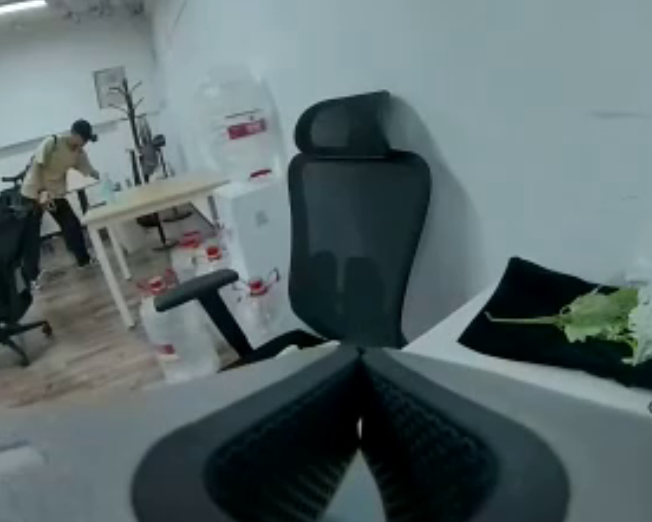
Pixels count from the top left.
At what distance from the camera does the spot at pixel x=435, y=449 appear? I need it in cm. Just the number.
8.1
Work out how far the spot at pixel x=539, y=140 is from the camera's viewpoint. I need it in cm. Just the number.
53.2
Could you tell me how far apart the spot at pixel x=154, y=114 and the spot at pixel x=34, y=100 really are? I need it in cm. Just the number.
164.5
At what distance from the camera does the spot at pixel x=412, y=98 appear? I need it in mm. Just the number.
749
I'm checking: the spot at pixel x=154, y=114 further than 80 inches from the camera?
yes
